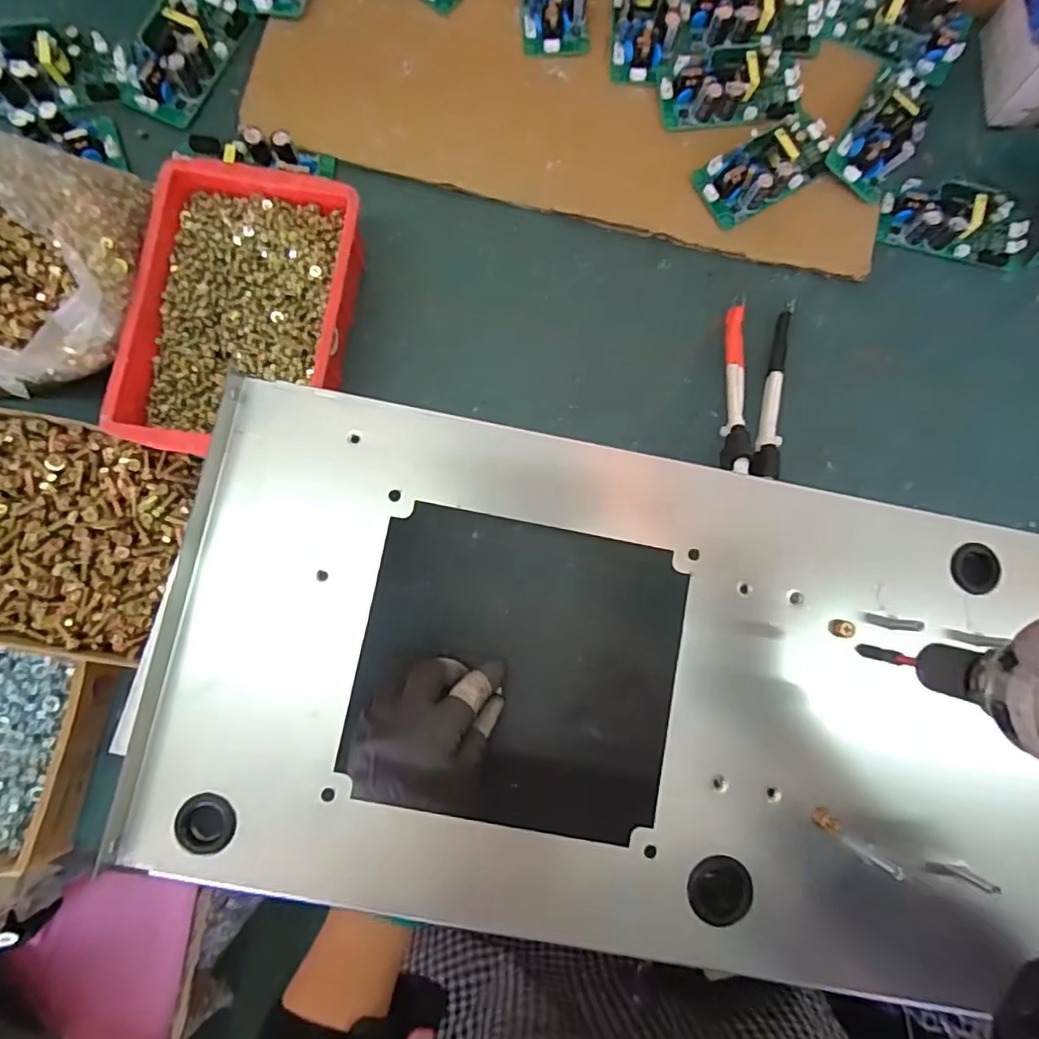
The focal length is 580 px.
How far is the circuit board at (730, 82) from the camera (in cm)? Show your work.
Opposite edges: (657, 93), (800, 80)
Real span ≈ 11.7 cm
Span in pixels = sqrt((800 - 657)^2 + (93 - 80)^2) = 144 px
Distance = focal length * real span / span in pixels = 580 * 11.7 / 144 = 47.1 cm
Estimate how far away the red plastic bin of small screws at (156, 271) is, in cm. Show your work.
Opposite edges: (263, 168), (204, 456)
Real span ≈ 20.8 cm
Span in pixels = sqrt((263 - 204)^2 + (456 - 168)^2) = 294 px
Distance = focal length * real span / span in pixels = 580 * 20.8 / 294 = 41.0 cm
